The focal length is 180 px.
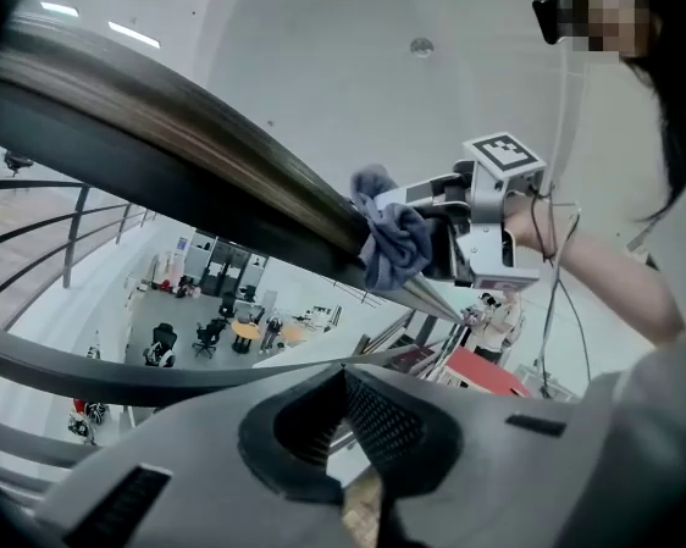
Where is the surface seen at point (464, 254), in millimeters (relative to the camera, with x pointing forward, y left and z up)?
(157, -115, 18)

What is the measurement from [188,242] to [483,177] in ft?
27.07

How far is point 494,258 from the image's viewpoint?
0.14 metres

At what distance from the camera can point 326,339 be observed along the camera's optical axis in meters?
2.87

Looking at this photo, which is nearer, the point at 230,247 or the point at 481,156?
the point at 481,156

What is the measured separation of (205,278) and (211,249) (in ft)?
4.13

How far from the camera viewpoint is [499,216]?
0.442 feet

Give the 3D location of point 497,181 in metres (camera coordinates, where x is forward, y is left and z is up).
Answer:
(0.131, -0.144, 0.086)

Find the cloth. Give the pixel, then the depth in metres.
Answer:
[393, 241], 0.189 metres

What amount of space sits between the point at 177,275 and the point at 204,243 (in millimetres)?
1630

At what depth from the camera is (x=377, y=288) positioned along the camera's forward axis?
0.22m

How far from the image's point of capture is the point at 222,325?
4085mm

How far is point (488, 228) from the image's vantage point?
0.14 m

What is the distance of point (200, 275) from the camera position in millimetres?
6483

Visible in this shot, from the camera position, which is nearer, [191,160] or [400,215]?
[191,160]

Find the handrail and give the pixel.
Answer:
(167, 142)

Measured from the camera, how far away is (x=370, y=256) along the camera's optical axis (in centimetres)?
20.8

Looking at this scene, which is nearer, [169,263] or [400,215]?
[400,215]

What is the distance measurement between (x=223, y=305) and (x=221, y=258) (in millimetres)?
2303
